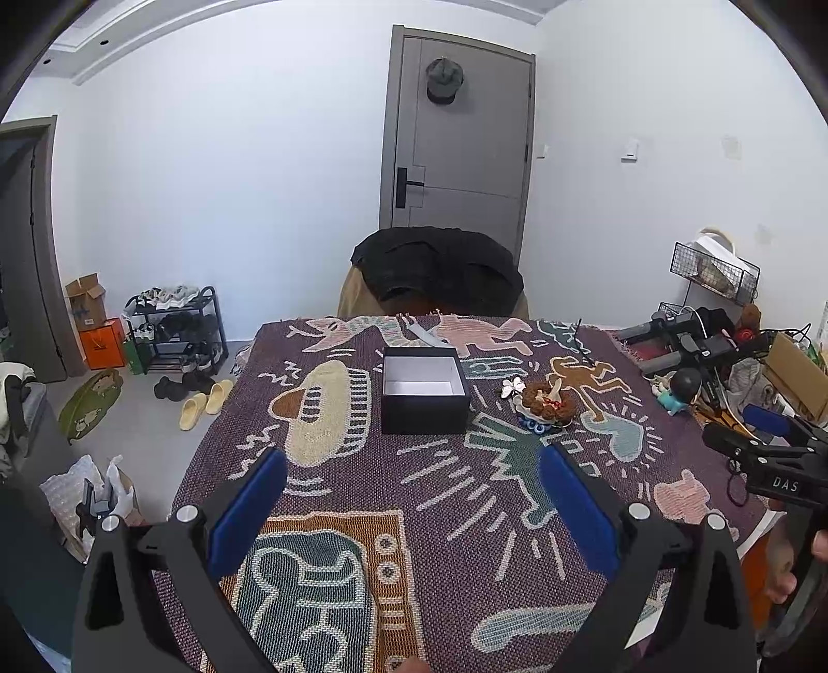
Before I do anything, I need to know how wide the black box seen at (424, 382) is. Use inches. 4.1
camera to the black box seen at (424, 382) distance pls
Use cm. 39.9
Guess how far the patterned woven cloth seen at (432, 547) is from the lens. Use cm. 25.1
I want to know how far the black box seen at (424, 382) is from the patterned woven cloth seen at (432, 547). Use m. 0.204
